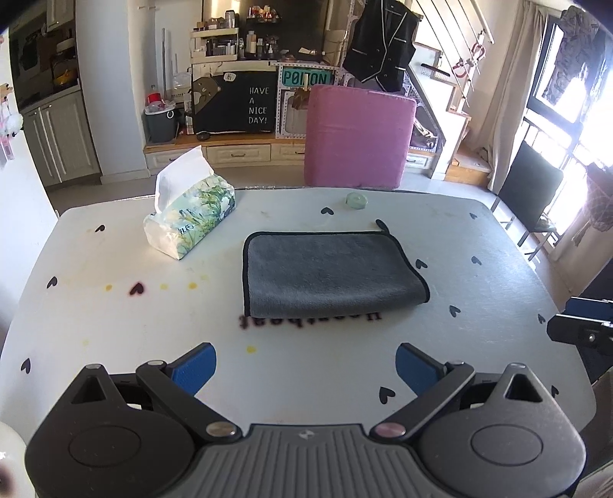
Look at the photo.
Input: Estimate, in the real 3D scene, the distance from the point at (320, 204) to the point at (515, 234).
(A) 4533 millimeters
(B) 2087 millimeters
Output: B
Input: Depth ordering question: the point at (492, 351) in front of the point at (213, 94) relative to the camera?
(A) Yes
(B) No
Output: A
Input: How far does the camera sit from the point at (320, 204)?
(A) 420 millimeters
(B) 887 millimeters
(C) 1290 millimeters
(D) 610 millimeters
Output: D
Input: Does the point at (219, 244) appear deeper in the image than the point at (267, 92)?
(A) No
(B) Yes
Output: A
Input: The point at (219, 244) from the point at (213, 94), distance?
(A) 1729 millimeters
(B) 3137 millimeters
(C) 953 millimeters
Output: A
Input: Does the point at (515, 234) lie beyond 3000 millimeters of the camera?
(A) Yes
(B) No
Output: B
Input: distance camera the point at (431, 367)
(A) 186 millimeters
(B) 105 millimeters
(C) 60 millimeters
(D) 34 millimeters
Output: B
